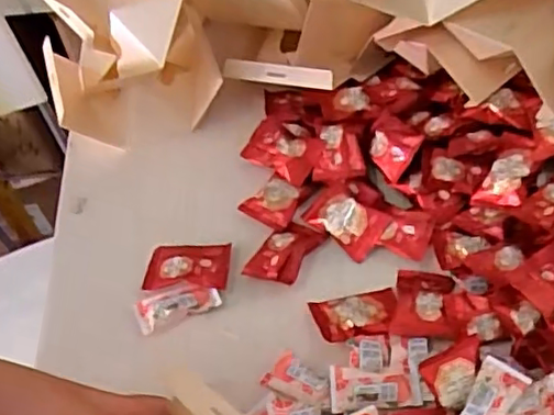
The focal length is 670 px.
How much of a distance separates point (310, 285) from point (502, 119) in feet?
0.806

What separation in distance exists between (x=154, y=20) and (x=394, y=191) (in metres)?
0.278

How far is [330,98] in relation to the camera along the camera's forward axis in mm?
723

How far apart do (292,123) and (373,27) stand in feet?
0.416

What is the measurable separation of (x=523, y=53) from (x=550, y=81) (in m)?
0.039

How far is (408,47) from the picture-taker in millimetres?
670

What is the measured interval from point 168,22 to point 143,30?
0.081ft

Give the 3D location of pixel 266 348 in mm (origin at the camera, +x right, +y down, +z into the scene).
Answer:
(-7, 127, 589)

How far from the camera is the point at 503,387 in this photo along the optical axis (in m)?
0.487

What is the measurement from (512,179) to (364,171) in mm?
147

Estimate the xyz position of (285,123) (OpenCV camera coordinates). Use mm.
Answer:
(13, -85, 725)

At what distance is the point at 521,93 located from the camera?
2.135 ft

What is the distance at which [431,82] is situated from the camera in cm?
70.5

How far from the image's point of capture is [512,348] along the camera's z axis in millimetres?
542

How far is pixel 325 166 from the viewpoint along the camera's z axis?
68.2cm

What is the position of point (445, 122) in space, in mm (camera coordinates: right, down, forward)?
(169, -82, 662)

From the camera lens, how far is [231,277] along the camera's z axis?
2.060 ft

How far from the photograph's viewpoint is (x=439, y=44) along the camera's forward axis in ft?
2.102
